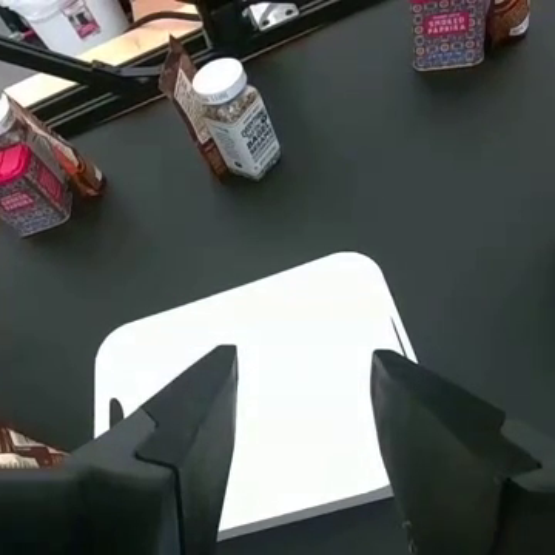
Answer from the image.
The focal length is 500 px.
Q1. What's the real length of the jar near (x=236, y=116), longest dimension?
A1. Probably 10.9 centimeters.

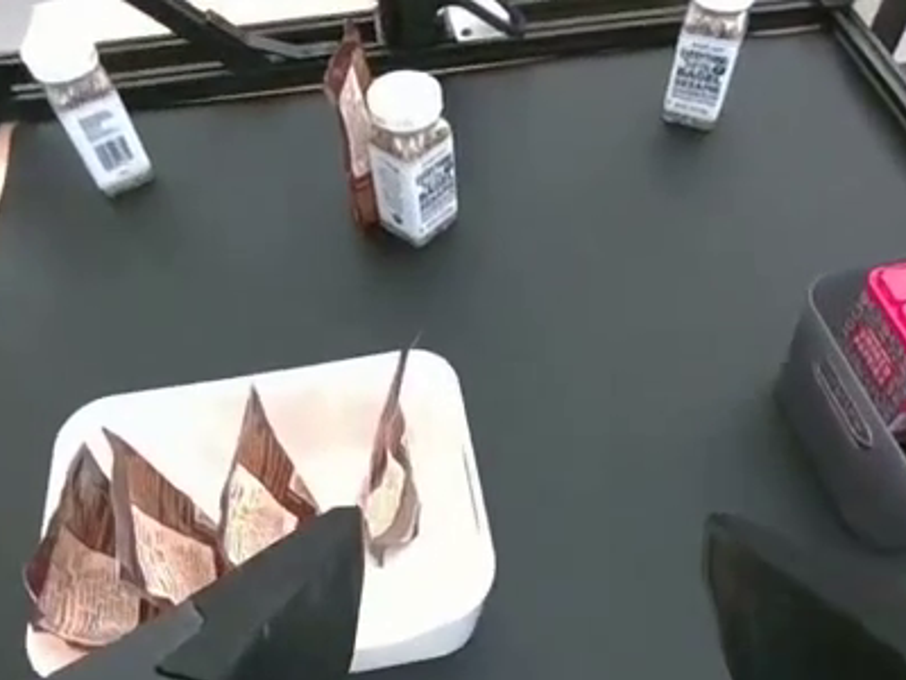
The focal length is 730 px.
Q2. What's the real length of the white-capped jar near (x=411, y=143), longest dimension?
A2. Probably 11.0 centimeters.

